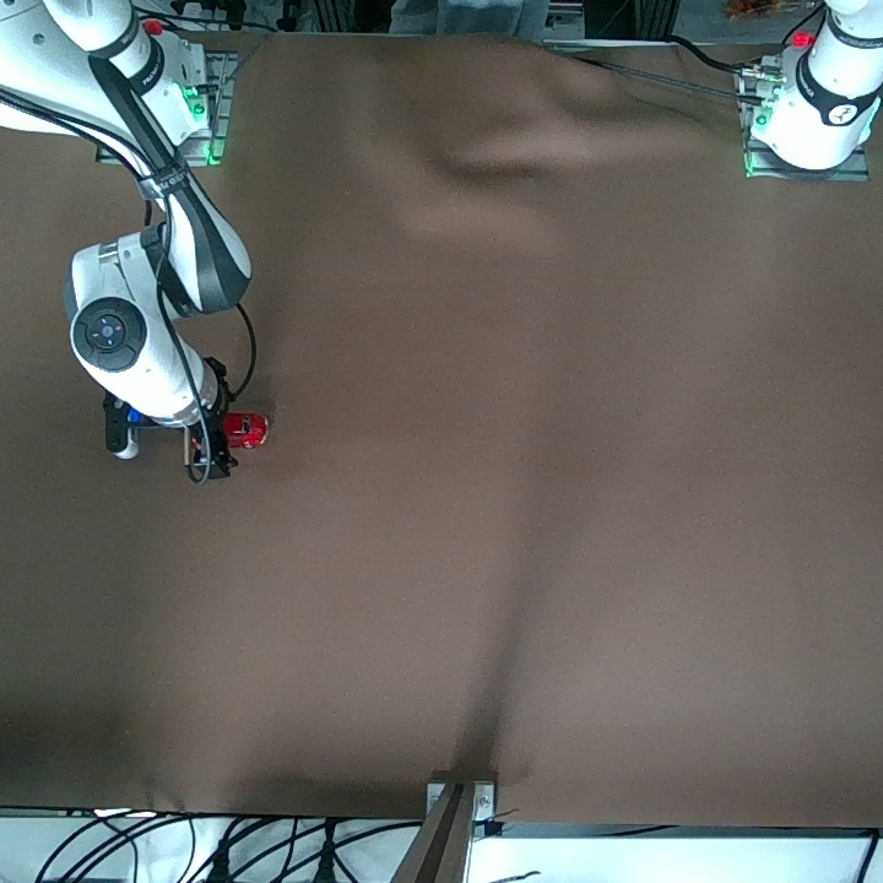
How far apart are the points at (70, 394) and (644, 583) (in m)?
0.83
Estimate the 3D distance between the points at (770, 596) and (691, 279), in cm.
47.1
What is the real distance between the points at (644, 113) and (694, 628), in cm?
79.0
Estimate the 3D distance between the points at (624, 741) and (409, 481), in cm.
42.9
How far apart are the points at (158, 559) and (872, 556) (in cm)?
93.9
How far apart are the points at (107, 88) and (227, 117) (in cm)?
62.7
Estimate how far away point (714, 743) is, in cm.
98.0
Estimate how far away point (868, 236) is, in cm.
120.4
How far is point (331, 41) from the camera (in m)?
1.32
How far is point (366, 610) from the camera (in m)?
1.03
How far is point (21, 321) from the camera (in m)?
1.16
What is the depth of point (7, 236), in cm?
121.1
